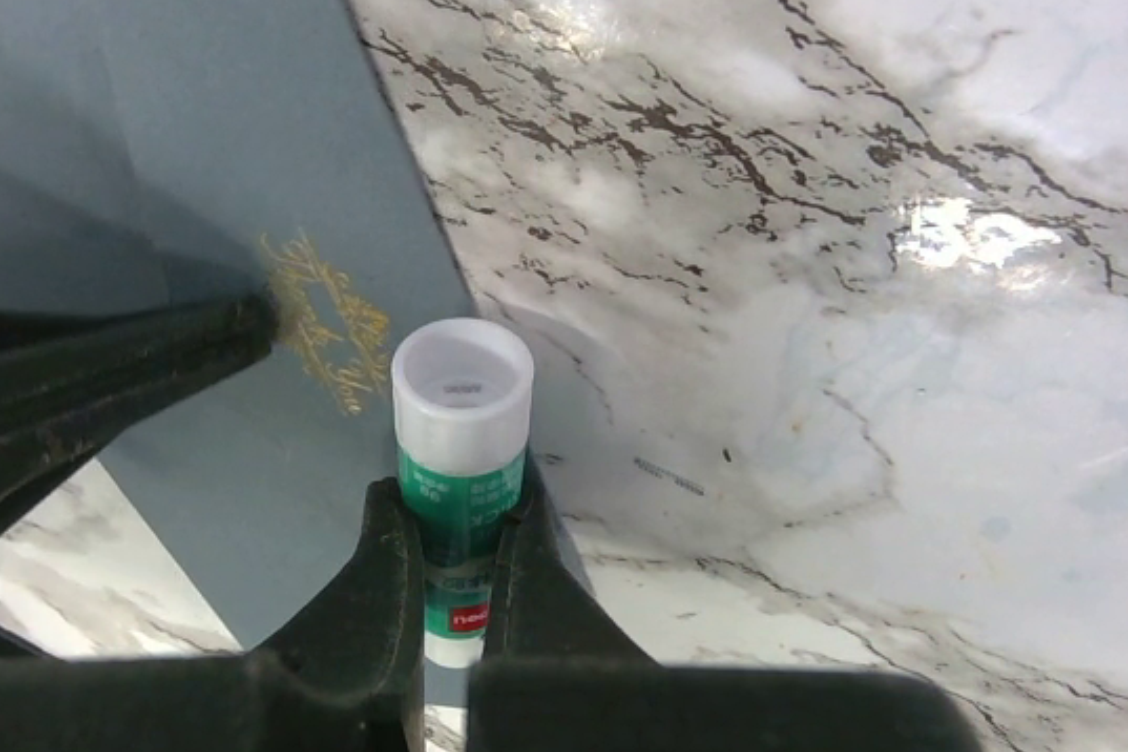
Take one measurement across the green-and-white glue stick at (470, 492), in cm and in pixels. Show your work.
Actual size ≈ 1.8 cm
Endpoints: (404, 492), (519, 492)
Size in pixels = 519 - 404 = 115 px
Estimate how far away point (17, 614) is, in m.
0.26
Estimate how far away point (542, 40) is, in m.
0.10
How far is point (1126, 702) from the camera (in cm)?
13.4
